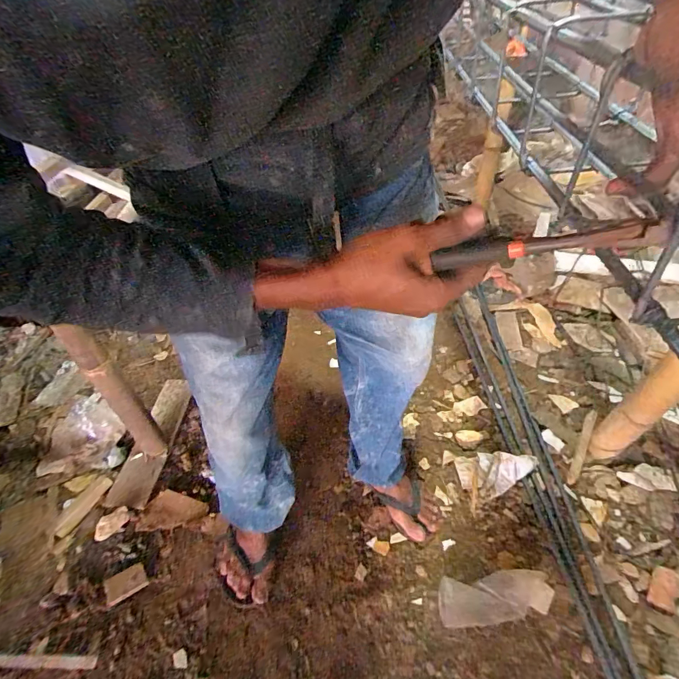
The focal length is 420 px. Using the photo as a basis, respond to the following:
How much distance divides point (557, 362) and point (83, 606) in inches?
54.40

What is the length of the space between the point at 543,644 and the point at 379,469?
1.420 feet

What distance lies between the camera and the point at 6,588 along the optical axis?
88.5 cm

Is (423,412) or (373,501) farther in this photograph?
(423,412)

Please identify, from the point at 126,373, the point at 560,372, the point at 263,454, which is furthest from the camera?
the point at 560,372

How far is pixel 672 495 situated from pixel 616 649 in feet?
1.444

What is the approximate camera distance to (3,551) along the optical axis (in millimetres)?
865

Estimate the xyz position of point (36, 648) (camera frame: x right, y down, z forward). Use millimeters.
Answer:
(-516, 527, 717)

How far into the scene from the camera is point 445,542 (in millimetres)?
914

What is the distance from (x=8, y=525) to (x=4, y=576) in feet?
0.352

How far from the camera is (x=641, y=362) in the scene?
1.328 m

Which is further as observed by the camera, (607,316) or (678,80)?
(607,316)

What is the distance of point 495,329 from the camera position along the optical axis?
1.457 metres

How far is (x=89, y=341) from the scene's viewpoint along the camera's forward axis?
2.601ft

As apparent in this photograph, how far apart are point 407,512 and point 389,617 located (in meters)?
0.196

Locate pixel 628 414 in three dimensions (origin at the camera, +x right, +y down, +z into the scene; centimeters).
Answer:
(69.7, 18.2, 101.4)

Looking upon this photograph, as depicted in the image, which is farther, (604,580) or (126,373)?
(126,373)

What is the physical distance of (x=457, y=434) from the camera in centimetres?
111.8

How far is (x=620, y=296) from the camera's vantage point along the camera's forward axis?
148.2 centimetres

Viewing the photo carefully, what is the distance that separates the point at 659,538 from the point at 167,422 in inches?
47.48

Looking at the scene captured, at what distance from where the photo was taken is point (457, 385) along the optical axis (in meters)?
1.266

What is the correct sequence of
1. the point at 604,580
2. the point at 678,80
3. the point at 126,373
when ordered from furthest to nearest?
1. the point at 126,373
2. the point at 604,580
3. the point at 678,80

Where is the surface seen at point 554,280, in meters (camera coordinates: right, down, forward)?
(0.794, -0.218, 1.549)
